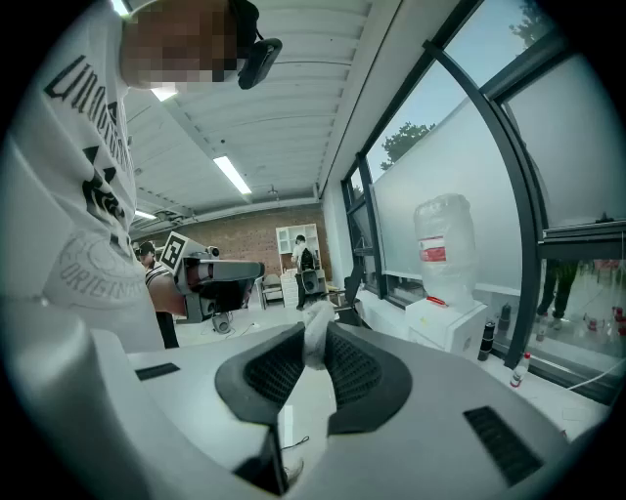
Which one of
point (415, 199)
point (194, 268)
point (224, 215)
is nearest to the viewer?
point (194, 268)

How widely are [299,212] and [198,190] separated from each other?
8.339 feet

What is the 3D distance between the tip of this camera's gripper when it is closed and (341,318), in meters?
1.557

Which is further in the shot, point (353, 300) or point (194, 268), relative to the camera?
point (353, 300)

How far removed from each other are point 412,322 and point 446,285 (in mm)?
258

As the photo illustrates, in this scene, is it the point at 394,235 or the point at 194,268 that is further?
the point at 394,235

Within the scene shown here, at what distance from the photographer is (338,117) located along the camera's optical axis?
153.1cm

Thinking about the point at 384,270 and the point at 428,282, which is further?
the point at 384,270

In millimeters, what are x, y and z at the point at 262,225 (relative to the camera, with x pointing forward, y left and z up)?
(3859, 1447, 686)

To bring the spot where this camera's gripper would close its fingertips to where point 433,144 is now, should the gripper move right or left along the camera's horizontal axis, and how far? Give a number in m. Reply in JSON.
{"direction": "right", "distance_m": 0.953}

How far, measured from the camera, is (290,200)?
3.689m

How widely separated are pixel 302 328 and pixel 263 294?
3684mm

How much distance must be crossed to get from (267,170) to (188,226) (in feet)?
10.576

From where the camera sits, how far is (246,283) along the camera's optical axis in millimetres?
247

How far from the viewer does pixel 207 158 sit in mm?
1793

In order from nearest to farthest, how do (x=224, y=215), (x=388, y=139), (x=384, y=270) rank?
1. (x=388, y=139)
2. (x=384, y=270)
3. (x=224, y=215)

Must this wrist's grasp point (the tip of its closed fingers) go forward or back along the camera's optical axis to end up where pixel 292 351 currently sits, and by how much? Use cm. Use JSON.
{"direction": "back", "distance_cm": 2.3}

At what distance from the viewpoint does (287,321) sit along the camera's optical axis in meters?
2.493

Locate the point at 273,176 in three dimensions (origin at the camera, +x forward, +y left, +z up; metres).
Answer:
(2.922, 0.913, 1.598)

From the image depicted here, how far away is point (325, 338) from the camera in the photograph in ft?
0.313

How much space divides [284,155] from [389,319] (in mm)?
2914

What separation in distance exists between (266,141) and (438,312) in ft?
8.751

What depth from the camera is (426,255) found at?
1.782 feet

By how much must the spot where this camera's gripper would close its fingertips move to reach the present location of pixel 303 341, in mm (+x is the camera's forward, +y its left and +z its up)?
(-12, 2, -12)

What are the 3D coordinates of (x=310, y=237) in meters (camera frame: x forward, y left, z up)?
(3.807, 0.135, 0.323)

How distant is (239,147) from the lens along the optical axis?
185.6 cm

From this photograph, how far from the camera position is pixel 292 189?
12.128ft
